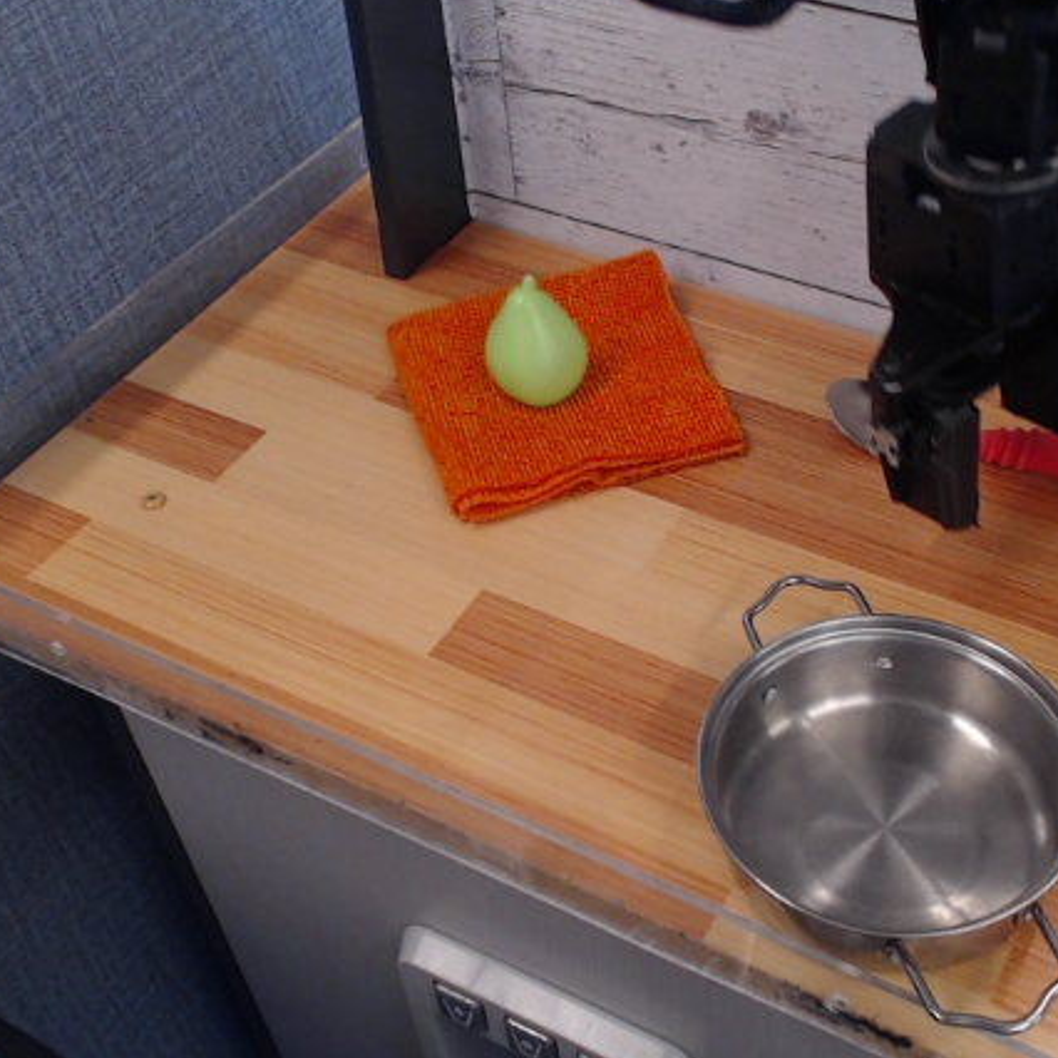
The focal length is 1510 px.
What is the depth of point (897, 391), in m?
0.40
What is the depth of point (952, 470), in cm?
41.9
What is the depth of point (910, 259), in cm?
42.0
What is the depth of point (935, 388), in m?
0.41
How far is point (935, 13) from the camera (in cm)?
37.7
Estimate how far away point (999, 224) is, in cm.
38.9
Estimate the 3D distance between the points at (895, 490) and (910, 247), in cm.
7.4
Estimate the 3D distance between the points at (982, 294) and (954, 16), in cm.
7.3
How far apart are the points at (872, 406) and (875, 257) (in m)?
0.04
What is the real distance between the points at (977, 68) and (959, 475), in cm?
11.2
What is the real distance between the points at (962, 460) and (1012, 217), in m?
0.07
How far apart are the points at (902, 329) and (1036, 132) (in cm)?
6.5
